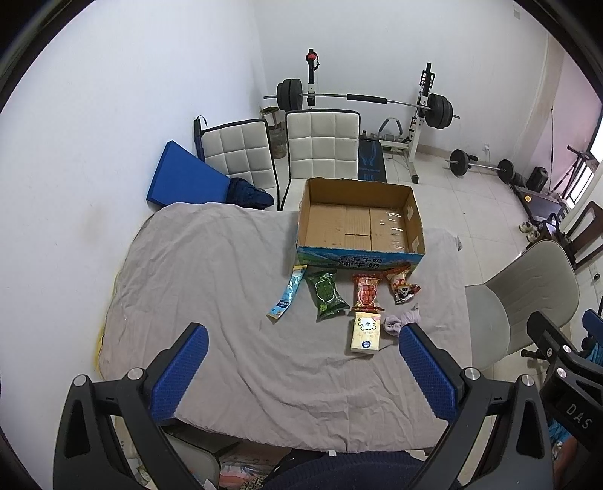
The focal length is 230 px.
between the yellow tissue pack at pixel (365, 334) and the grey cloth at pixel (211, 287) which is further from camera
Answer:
the grey cloth
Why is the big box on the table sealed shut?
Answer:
It isn't sealed; it's open at the top.
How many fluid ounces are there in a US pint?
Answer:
There are 16 US fluid ounces in a US pint.
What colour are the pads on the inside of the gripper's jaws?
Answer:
The pads on the jaws are blue.
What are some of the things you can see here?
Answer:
Snack packets, a cardboard box, a cloth-covered table, chairs and barbells
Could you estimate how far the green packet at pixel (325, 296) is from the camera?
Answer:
55.1 cm
